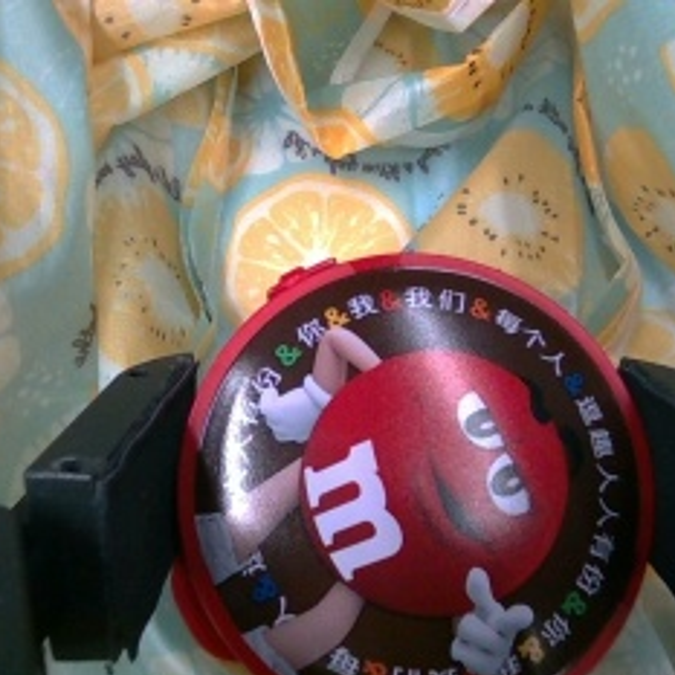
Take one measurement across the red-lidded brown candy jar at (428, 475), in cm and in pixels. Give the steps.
Physical size ≈ 5.5 cm
Edge pixels: (183, 475), (650, 475)
Size in the image = 650 − 183 = 467 px
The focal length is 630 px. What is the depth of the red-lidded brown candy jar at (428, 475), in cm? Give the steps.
Distance from the camera = focal length × physical size / size in the image = 630 × 5.5 / 467 = 7.4 cm
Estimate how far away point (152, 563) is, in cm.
7.3
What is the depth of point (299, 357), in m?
0.074
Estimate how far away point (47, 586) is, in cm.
6.4
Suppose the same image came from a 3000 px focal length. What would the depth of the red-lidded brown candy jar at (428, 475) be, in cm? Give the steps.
Distance from the camera = focal length × physical size / size in the image = 3000 × 5.5 / 467 = 35.3 cm
